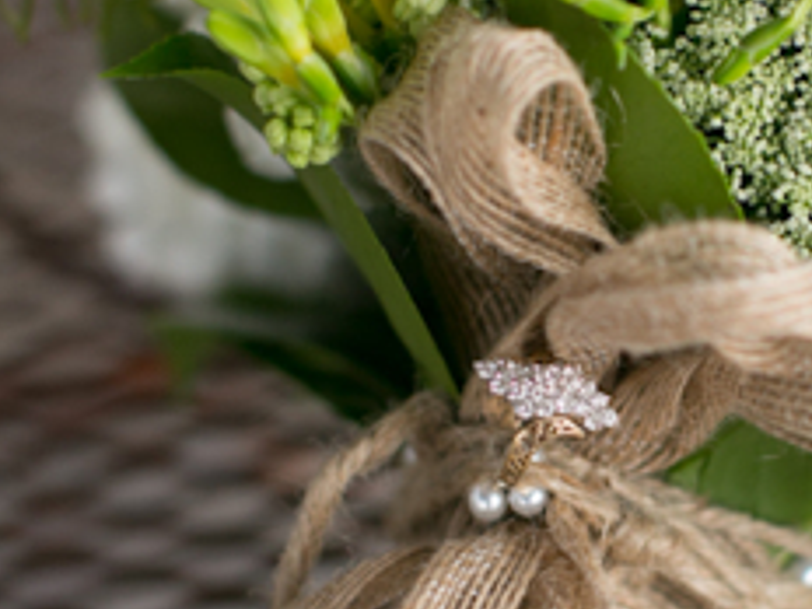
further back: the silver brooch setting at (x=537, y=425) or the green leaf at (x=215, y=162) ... the green leaf
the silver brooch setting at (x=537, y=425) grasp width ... 1.9 cm
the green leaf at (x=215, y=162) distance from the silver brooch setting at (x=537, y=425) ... 12.1 cm
